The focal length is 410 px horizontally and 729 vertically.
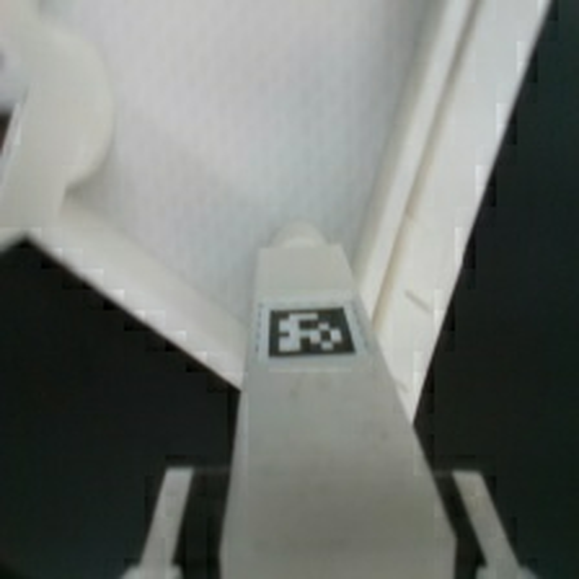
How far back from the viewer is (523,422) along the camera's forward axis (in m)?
0.194

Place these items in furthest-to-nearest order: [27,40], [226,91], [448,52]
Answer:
[226,91], [448,52], [27,40]

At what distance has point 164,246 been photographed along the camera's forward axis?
17.6 centimetres

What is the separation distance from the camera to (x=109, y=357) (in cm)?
18.4

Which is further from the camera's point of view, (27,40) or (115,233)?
(115,233)

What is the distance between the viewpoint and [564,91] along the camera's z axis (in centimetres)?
17.4

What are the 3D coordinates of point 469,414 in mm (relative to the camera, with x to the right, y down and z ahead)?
(82, 34, 193)

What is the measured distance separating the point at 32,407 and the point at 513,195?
0.221m

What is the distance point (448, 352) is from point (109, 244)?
14.9cm

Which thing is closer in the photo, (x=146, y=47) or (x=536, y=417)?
(x=146, y=47)

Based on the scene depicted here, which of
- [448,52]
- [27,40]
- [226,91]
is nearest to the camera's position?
[27,40]

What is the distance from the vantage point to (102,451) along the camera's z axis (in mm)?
190

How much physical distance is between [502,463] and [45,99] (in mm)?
204

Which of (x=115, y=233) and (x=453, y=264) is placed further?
(x=115, y=233)

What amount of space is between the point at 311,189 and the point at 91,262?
8.7cm

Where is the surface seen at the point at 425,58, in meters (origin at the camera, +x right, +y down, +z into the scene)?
(0.050, -0.048, 0.154)

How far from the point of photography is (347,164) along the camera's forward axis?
173mm

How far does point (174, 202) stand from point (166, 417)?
57 millimetres

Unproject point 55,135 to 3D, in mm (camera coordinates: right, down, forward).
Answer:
(-73, -26, 126)

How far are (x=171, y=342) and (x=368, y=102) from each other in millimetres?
104

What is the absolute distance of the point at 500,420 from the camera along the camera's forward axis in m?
0.194

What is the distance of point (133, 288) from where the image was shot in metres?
0.154

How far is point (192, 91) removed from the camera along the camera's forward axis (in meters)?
0.167
